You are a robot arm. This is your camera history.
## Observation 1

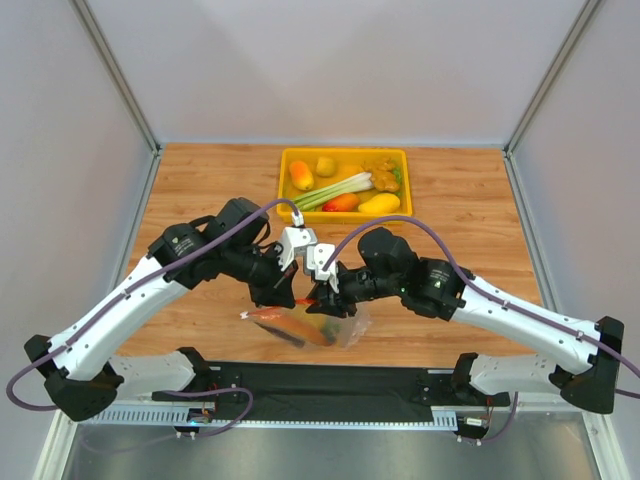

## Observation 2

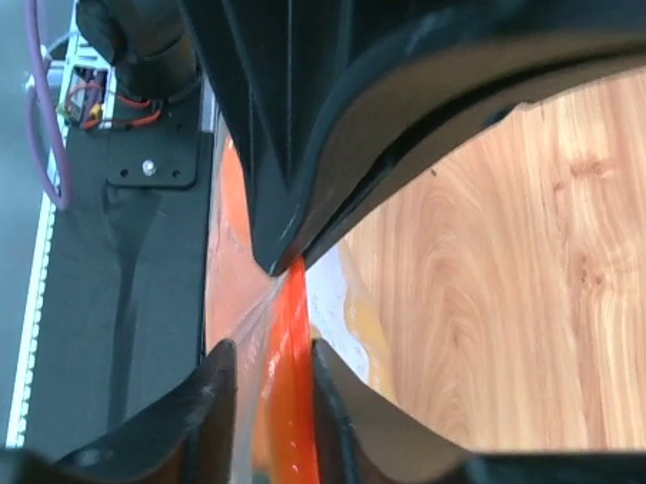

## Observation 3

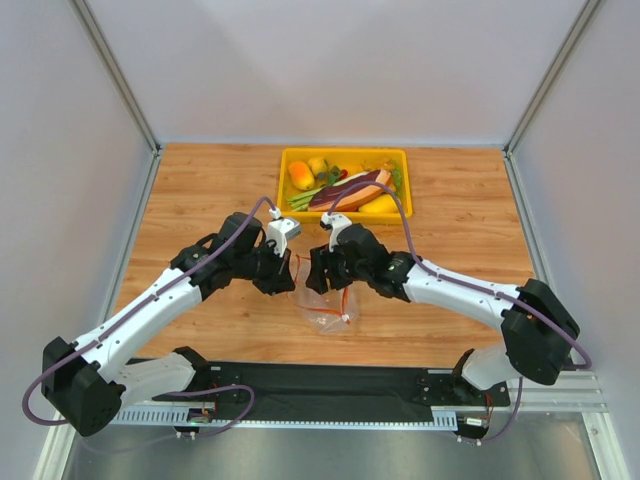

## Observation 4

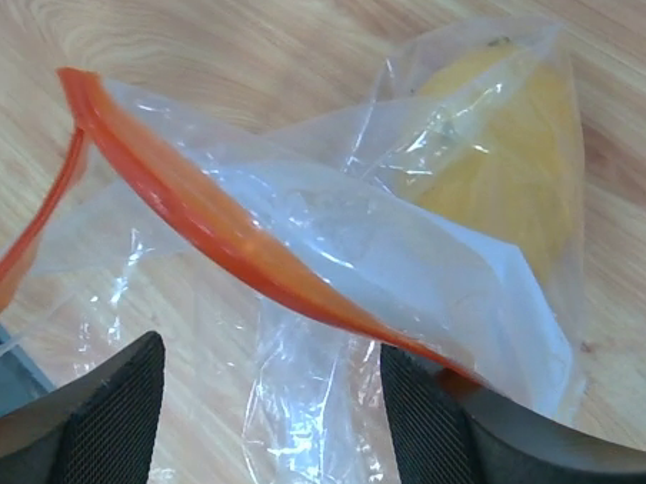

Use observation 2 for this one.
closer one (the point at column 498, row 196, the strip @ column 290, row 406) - the strip @ column 290, row 406
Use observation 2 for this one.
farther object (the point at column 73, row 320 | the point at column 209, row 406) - the point at column 73, row 320
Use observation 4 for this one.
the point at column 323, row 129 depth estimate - 24.8 centimetres
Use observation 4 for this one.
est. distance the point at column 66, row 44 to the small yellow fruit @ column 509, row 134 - 24.2 centimetres
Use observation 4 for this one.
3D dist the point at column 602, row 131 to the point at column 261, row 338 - 16.7 centimetres
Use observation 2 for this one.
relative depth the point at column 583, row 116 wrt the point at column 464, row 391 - 8.0 centimetres
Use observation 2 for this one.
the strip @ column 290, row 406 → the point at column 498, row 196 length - 35.0 centimetres
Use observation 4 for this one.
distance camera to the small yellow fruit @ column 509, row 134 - 19.9 centimetres
